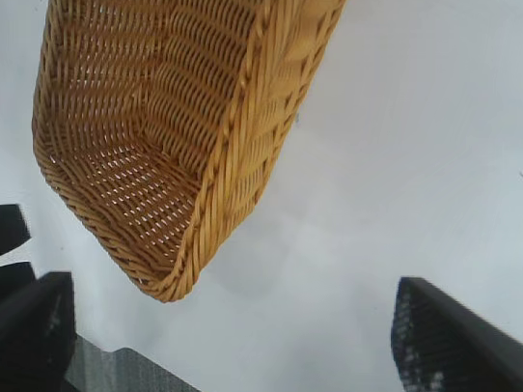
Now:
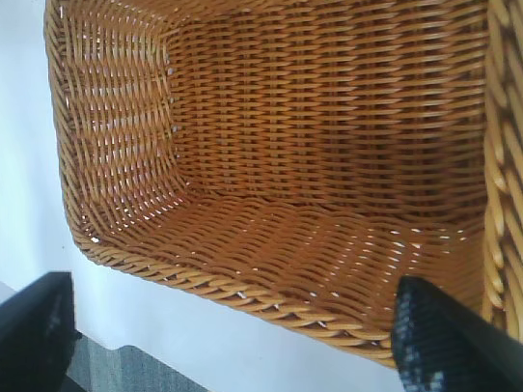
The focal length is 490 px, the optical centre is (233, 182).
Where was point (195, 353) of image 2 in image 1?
[191, 355]
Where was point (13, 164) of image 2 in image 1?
[14, 163]
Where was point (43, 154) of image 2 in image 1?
hidden
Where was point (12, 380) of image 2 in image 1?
on the gripper
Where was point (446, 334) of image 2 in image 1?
on the gripper
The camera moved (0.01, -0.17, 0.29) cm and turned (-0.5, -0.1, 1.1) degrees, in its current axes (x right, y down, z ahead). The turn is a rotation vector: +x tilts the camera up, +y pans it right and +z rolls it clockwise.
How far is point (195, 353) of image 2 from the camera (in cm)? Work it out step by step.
Match in image 1: (191, 355)
Lens distortion: small
With the camera's turn undone = (191, 355) rotated by (0.5, 0.1, -1.1) degrees = (195, 351)
Disparity in y = 351 − 353 = -2 px, too small to triangulate
Depth ≈ 41.5 cm
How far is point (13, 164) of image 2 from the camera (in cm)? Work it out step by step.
Match in image 1: (14, 163)
Lens distortion: small
With the camera's turn undone = (14, 163) rotated by (0.5, 0.1, -1.1) degrees = (15, 163)
Disparity in x = 15 − 13 = 2 px, too small to triangulate
Depth ≈ 63.0 cm
